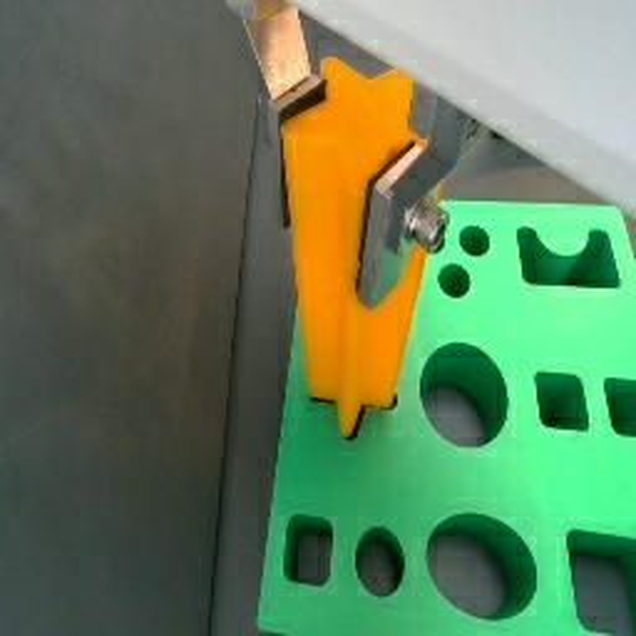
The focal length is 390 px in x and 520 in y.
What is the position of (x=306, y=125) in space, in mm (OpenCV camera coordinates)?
(-1, -47, 124)

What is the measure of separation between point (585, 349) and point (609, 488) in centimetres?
6.4

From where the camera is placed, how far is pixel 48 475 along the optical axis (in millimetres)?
207

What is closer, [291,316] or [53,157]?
[53,157]

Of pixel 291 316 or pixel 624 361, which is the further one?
pixel 291 316

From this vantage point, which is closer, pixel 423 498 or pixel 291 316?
pixel 423 498

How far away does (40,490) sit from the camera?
203mm

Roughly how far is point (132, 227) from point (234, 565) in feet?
0.634

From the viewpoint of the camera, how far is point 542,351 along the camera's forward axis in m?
0.244

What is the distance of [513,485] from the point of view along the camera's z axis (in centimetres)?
21.6

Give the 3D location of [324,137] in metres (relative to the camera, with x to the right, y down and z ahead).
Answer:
(0.004, -0.044, 0.124)

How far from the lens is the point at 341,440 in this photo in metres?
0.236

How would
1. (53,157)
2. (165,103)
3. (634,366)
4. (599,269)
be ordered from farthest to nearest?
(165,103) → (599,269) → (53,157) → (634,366)

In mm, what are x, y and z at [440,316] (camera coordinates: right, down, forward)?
(87, -2, 261)

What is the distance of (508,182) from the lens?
36.1cm

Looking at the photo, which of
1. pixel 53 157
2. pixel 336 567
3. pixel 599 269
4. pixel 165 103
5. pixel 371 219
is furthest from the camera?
pixel 165 103

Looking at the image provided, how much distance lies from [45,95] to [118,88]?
5.6cm

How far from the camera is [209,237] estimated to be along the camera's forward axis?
331mm

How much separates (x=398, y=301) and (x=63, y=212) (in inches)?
8.73

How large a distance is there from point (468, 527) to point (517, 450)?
0.044m

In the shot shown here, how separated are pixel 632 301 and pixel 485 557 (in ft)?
0.514

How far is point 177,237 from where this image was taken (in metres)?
0.309

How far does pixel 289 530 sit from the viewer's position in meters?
0.224
